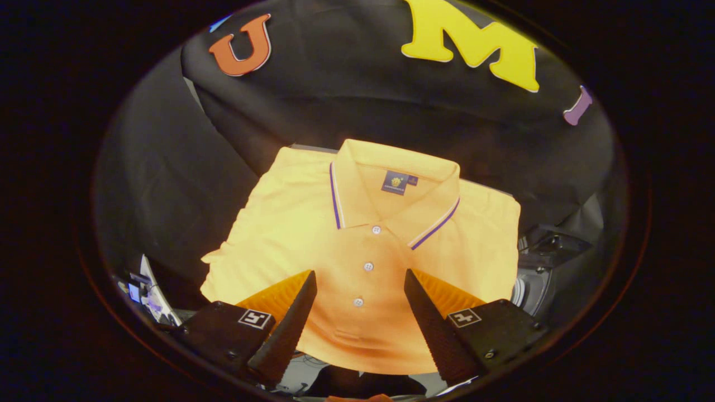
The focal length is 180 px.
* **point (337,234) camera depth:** 169mm
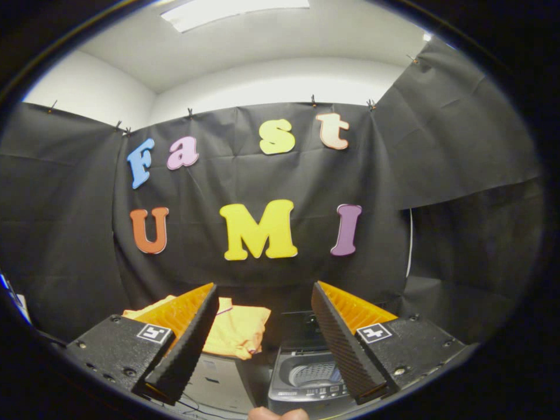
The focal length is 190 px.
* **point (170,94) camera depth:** 1403mm
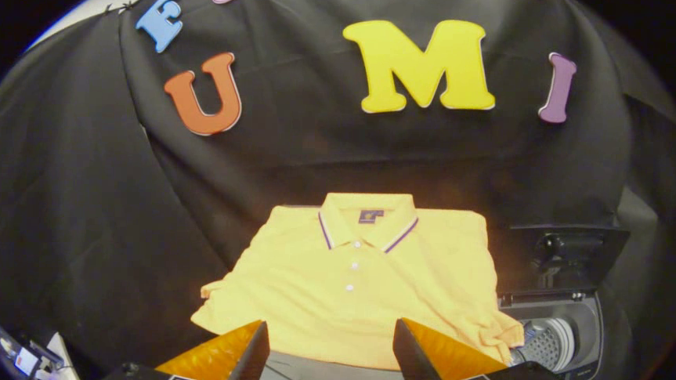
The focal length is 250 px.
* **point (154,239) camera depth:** 775mm
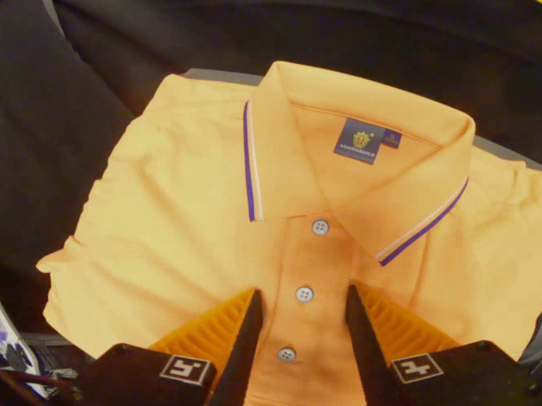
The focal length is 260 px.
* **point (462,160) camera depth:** 122mm
